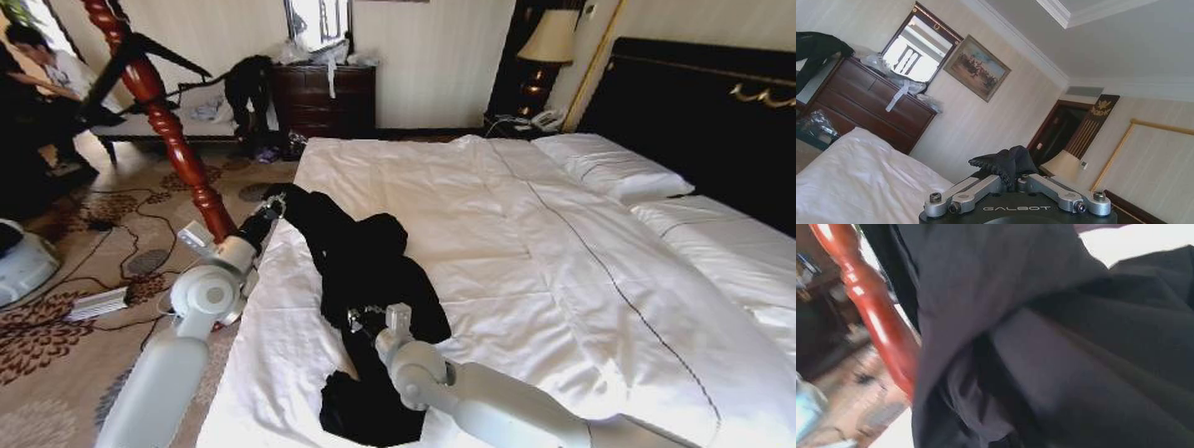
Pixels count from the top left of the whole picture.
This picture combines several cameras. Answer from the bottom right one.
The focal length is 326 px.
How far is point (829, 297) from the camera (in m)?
3.09
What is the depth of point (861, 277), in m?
0.70
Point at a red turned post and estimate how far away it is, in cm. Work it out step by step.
Pixel: (861, 287)
Edge pixels: (844, 287), (874, 270)
Span in pixels = sqrt((874 - 844)^2 + (287 - 270)^2) = 34 px
Physical span ≈ 7.2 cm
Distance = focal length * physical span / span in pixels = 326 * 7.2 / 34 = 69.0 cm
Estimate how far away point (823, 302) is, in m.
3.06
